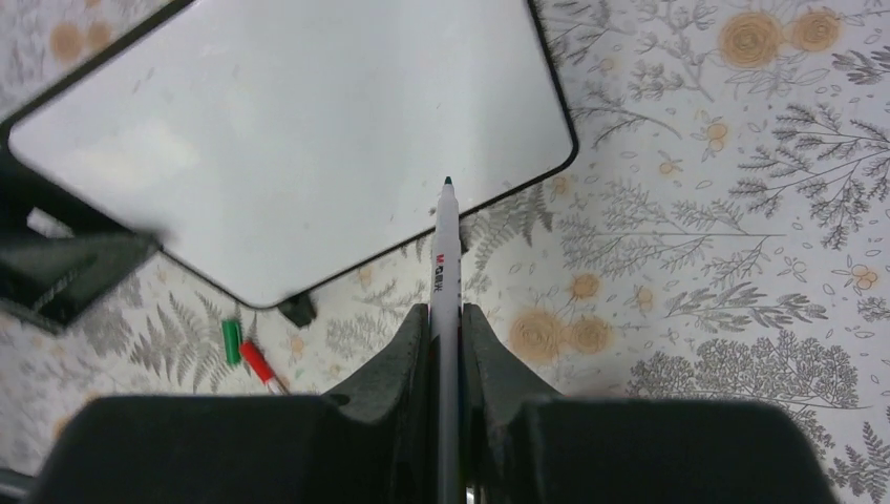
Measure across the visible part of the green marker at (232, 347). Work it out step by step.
Real span ≈ 4.3 cm
Endpoints: (230, 319), (234, 365)
Span in pixels = sqrt((234 - 230)^2 + (365 - 319)^2) = 46 px
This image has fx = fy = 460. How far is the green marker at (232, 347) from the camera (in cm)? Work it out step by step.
Distance from the camera = focal length * real span / span in pixels = 460 * 4.3 / 46 = 43.0 cm
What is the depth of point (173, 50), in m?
0.228
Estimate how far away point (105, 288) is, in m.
0.301
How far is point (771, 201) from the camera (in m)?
0.322
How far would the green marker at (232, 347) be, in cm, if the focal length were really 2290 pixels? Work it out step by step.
Distance from the camera = focal length * real span / span in pixels = 2290 * 4.3 / 46 = 214.1 cm
